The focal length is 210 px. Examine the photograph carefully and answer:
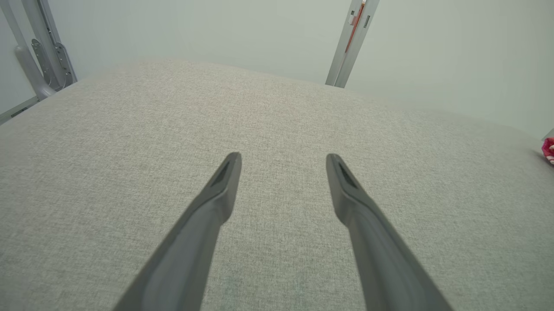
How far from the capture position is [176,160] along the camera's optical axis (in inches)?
8.47

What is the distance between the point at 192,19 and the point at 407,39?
71.3 cm

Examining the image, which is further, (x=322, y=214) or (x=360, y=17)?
(x=360, y=17)

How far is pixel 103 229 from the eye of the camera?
158 mm

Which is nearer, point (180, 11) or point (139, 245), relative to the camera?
point (139, 245)

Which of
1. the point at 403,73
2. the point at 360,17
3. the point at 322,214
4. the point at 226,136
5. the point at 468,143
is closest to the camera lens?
the point at 322,214

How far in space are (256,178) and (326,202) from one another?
75 mm

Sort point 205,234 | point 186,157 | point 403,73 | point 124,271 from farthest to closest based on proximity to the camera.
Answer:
point 403,73
point 186,157
point 124,271
point 205,234

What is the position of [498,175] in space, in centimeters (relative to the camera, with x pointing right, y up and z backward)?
(32.7, -4.1, -29.3)

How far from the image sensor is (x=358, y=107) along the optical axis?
0.38 meters

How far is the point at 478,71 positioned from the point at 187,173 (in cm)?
101.9

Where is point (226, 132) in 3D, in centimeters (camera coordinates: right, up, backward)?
(-6.3, 1.9, -26.0)

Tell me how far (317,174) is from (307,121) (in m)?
0.10

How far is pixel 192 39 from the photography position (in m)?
0.71

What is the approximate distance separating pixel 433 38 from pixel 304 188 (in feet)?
2.57

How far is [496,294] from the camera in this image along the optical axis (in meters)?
0.17

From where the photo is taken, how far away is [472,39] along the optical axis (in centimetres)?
66.6

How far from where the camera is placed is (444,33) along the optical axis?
66.2cm

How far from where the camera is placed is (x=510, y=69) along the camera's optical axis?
715 mm

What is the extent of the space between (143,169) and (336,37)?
0.70 metres

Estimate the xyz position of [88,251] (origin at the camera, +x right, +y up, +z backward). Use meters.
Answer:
(-0.138, -0.076, -0.147)

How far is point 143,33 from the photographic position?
710 mm

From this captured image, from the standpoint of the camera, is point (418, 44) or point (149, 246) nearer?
point (149, 246)
